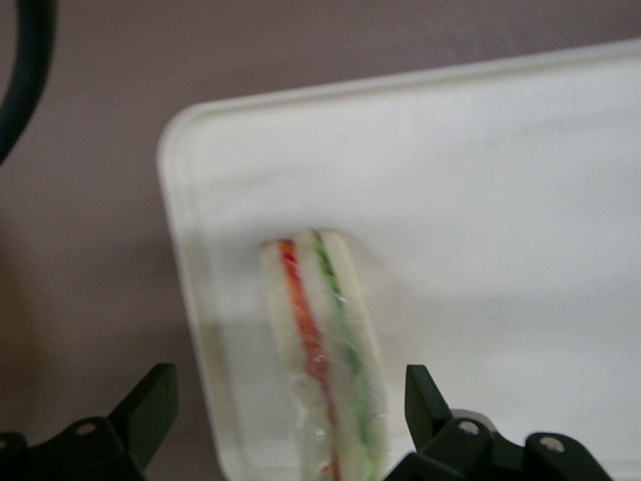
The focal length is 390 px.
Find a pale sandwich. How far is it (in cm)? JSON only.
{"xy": [326, 351], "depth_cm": 18.9}
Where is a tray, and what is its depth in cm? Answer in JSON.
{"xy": [502, 190], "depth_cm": 22.0}
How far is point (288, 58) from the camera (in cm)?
21.8
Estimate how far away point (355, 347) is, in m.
0.191
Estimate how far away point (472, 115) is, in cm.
21.3
